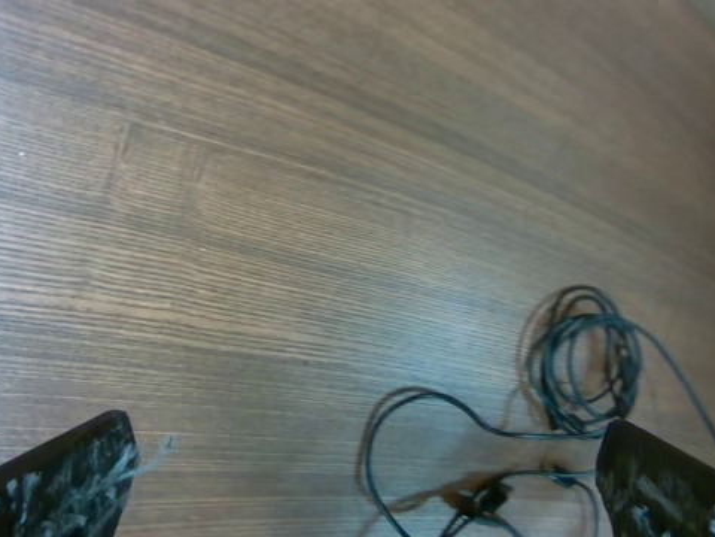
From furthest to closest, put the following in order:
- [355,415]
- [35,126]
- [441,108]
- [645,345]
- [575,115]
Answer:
[645,345] > [575,115] > [441,108] > [355,415] > [35,126]

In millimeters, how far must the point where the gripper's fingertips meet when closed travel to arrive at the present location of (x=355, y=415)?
210

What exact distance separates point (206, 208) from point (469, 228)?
0.176 m

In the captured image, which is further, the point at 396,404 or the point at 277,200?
the point at 396,404

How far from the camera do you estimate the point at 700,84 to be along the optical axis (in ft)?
1.521

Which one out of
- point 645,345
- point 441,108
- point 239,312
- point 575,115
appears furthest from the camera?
point 645,345

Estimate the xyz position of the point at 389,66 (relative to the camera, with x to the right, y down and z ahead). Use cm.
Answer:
(2.0, -12.7, 30.2)

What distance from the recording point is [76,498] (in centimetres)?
7.9

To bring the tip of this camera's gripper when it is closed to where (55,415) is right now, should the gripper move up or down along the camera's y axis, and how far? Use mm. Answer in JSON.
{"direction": "down", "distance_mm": 34}

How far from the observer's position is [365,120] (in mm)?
296

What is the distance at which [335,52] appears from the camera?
28.6cm

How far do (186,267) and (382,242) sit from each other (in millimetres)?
116

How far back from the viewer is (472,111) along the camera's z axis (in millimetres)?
333

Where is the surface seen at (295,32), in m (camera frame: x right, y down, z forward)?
(-0.035, -0.134, 0.274)

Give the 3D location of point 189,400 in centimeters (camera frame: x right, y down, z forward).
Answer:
(-8.7, 6.9, 25.3)

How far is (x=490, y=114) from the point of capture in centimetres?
34.1

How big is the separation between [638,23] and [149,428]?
492 mm

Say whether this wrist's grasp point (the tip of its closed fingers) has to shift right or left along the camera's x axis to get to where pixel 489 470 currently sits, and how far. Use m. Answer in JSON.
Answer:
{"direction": "right", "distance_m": 0.094}

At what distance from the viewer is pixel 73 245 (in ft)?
0.748

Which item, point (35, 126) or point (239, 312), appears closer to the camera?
point (35, 126)

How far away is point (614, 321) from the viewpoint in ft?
1.327

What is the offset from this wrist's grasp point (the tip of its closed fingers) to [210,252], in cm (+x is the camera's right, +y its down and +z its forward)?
(-7.9, -4.2, 16.1)

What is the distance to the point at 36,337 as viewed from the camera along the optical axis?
8.75 inches

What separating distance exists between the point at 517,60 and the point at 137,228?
0.937 feet

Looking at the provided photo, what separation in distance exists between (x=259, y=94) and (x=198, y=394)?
164 mm

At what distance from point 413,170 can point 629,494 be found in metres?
0.252

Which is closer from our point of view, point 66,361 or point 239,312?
point 66,361
